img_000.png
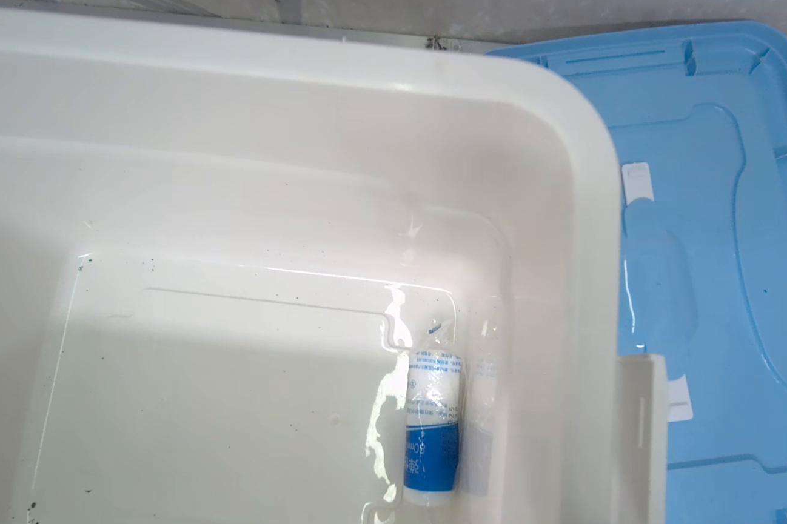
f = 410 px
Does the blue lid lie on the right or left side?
right
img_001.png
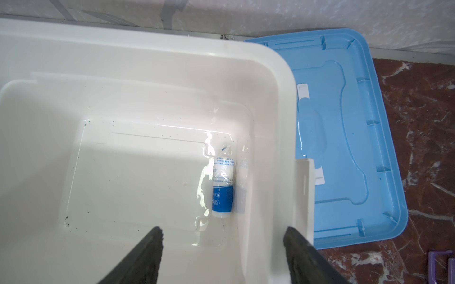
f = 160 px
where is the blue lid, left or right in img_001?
right
